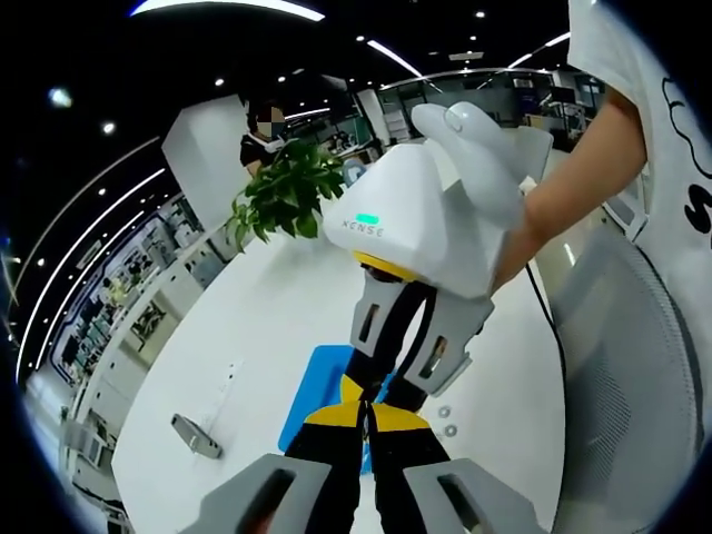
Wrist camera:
What depth does the camera see point column 317, row 289 at? Round it. Spell it out.
Fifty-five centimetres.

What depth does the camera see point column 363, row 230 at? Round it. Spell it out.
Eight centimetres.

What depth does the camera see point column 289, row 429 at? Round it. Spell it out.
Twenty-six centimetres.

What depth does the camera see point column 477, row 176 at? Round it. Spell it out.
Seven centimetres.

What depth does the camera see point column 189, row 234 at? Round it. Spell it out.
Two hundred fifty-seven centimetres.

